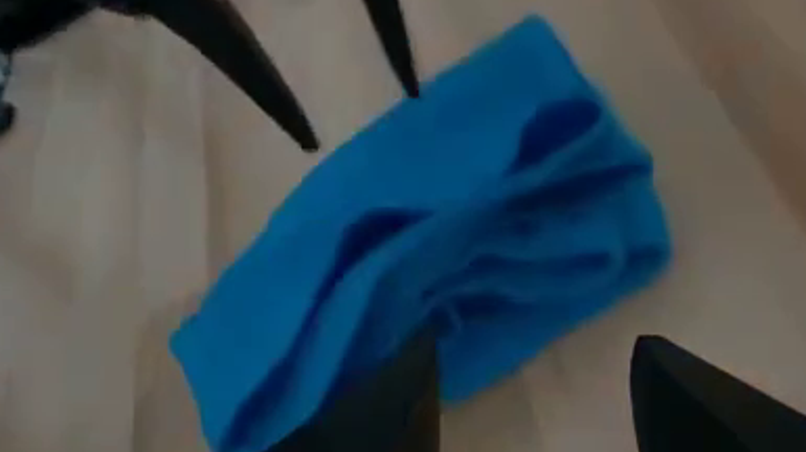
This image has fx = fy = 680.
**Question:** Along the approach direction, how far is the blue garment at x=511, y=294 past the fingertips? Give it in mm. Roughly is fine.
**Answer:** Along the gripper's pointing direction, the blue garment at x=511, y=294 lies ahead of the fingertips by 117 mm.

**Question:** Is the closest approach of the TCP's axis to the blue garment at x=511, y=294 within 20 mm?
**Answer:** no

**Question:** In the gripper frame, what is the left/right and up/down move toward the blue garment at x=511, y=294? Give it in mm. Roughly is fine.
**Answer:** Aligning the claw with the blue garment at x=511, y=294 in gripper coordinates takes 3 mm right and 43 mm down.

